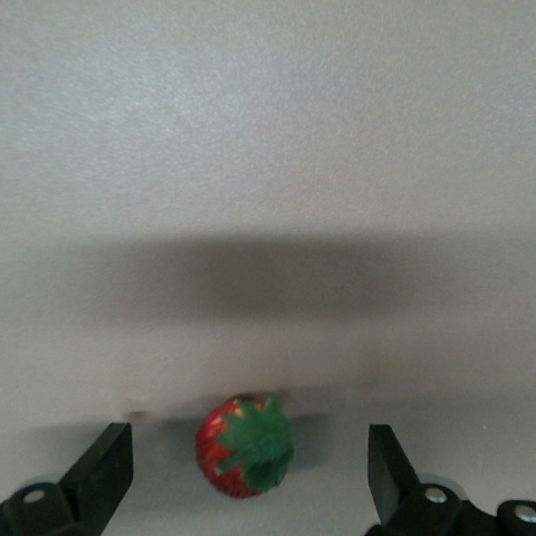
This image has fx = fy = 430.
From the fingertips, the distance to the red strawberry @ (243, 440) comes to 2 cm.
